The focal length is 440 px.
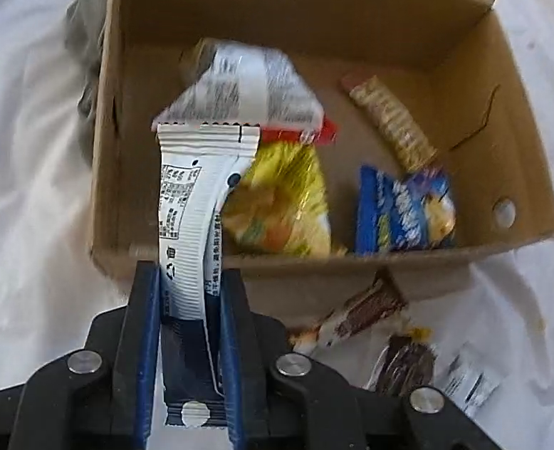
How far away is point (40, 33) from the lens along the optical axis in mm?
318

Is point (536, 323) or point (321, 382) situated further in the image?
point (536, 323)

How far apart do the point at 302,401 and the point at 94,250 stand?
0.118 meters

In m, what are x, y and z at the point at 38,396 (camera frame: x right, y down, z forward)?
(-0.038, 0.031, 0.063)

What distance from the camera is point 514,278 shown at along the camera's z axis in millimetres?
318

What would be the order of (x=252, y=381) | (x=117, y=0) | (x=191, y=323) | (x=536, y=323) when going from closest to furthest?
(x=252, y=381) → (x=191, y=323) → (x=117, y=0) → (x=536, y=323)

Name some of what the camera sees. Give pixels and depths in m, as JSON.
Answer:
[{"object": "yellow bag", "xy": [283, 203], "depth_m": 0.243}, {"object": "white snack stick packet", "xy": [194, 203], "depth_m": 0.113}, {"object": "open cardboard box", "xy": [532, 147], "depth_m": 0.268}, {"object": "grey cloth", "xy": [86, 46], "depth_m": 0.307}, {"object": "cracker pack", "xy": [389, 118], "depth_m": 0.332}, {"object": "blue packet", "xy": [404, 211], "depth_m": 0.277}]

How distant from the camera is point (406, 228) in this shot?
0.272 m

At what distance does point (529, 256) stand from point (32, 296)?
37.5cm

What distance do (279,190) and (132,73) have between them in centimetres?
14.2

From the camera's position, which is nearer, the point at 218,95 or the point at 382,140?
the point at 218,95

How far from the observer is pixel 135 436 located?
2.46 inches

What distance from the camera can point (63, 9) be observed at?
0.343 metres

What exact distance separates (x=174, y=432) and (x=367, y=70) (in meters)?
0.309

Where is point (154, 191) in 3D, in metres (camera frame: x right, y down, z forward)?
(-0.078, -0.021, 0.272)

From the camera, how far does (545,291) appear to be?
0.317m

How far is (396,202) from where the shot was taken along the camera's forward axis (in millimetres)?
281

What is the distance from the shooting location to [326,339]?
9.89 inches
